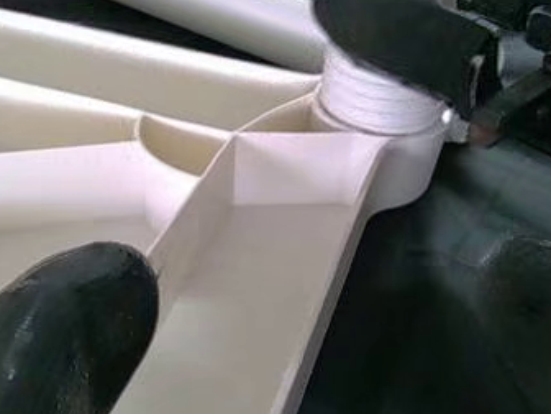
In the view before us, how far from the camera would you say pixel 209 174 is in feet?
0.778

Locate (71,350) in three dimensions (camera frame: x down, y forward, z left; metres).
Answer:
(0.015, 0.071, 0.022)

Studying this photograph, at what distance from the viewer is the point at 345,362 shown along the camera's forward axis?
0.808 feet

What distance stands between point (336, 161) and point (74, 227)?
0.342ft

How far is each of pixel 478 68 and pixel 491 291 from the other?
12.7cm

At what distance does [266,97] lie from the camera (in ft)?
1.005

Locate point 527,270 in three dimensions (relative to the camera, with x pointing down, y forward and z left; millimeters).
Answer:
(8, 89, -33)

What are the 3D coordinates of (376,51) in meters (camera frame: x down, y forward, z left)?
(-0.053, 0.232, -0.034)

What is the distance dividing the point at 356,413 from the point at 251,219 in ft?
0.277

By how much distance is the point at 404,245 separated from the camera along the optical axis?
29.8 cm

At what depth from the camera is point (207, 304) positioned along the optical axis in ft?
0.760

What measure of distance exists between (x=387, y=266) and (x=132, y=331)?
0.211 metres

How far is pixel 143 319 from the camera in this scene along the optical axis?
0.302 ft

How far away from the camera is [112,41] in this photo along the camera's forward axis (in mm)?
305

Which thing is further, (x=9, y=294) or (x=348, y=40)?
(x=348, y=40)

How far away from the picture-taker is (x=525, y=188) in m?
0.335

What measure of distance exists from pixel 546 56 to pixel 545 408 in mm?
164

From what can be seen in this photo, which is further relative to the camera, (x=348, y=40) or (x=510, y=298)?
(x=348, y=40)

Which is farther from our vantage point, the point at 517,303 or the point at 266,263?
the point at 266,263

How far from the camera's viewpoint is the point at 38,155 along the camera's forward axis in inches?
9.21

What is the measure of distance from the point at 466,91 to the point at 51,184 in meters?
0.147
